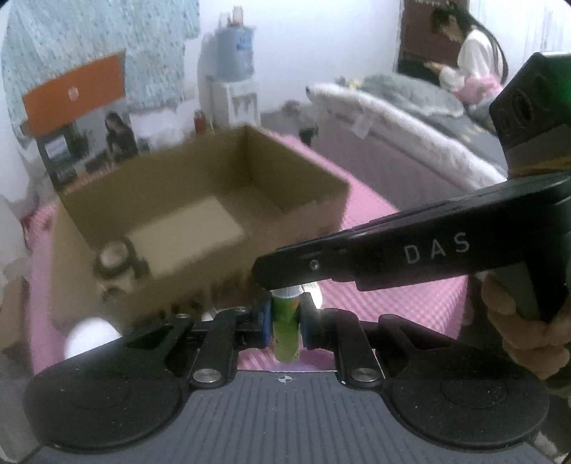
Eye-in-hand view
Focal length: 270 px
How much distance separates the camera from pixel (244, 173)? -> That's 42.6 centimeters.
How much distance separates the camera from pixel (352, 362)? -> That's 6.7 centimeters.
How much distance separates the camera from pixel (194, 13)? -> That's 117.7 centimeters.
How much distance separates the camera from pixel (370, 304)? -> That's 28.4 centimeters.
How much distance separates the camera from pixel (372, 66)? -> That's 226.4 centimeters.
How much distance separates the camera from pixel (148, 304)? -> That's 18.5 centimeters.
